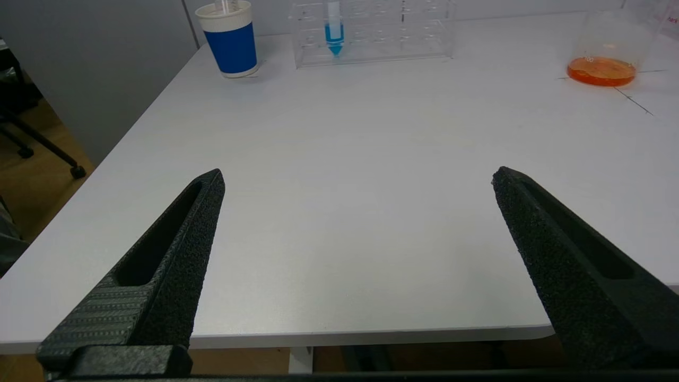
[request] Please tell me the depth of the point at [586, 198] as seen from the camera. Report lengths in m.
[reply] 0.281m
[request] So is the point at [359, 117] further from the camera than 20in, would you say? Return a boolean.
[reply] false
